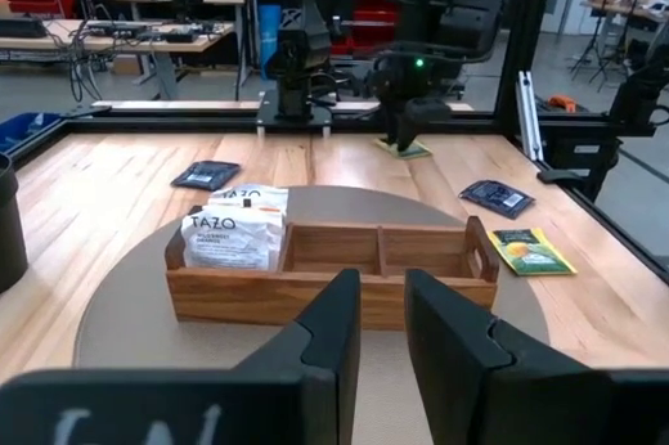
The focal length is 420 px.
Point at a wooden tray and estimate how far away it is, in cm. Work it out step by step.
Location: (234, 296)
Endpoints: (167, 282), (497, 271)
Apparent size = sqrt((497 - 167)**2 + (282 - 271)**2) = 330 px
Actual size ~ 24.1 cm
Depth = focal length * actual size / apparent size = 420 * 24.1 / 330 = 30.7 cm
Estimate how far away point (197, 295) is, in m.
0.310
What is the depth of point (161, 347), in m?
0.302
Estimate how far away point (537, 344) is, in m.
0.065
